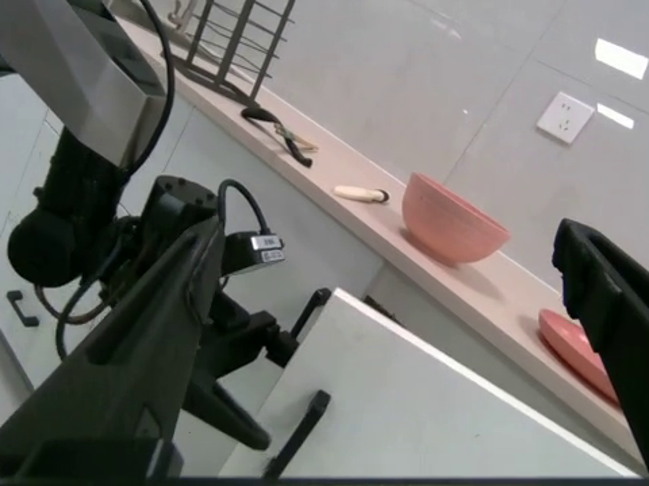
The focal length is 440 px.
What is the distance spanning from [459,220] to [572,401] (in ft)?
0.669

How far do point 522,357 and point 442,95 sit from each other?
0.831m

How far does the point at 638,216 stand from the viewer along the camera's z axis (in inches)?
32.18

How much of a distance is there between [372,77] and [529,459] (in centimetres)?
106.5

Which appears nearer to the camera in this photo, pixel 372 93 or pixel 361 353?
pixel 361 353

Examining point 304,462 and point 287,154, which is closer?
point 304,462

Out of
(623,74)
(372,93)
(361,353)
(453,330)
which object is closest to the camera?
(361,353)

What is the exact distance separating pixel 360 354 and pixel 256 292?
27.8 cm

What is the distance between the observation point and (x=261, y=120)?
692 millimetres

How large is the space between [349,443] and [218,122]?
458 millimetres

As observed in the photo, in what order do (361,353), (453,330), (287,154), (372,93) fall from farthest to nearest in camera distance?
(372,93), (287,154), (453,330), (361,353)

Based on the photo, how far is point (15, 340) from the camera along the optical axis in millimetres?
961

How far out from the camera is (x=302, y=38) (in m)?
1.320

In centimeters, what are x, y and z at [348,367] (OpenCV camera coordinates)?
(1.9, 9.8, 34.5)

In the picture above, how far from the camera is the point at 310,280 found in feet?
1.771

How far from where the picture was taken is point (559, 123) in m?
0.906

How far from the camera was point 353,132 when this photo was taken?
1215mm

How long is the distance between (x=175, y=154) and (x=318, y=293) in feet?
1.127

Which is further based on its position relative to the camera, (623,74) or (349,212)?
(623,74)

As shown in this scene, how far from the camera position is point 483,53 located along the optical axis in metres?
1.003

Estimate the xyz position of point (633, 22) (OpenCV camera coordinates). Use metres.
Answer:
(0.609, -0.438, 0.822)

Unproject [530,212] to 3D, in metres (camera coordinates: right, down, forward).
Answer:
(0.451, -0.066, 0.938)

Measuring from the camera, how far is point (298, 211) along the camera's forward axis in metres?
0.551
